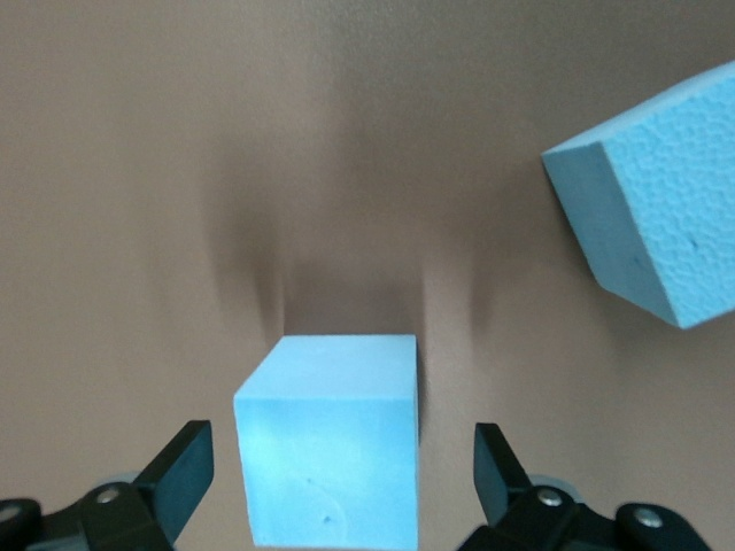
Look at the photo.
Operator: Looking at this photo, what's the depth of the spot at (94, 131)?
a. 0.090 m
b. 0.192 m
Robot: b
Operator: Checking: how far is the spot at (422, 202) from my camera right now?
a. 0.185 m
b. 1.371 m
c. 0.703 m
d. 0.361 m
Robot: a
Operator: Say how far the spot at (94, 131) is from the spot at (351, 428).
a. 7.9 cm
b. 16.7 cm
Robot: b
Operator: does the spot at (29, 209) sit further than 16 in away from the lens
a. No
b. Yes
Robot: a
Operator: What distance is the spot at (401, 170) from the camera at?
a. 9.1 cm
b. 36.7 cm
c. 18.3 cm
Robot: c
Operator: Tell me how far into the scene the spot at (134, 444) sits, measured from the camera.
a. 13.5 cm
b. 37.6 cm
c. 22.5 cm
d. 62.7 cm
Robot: c
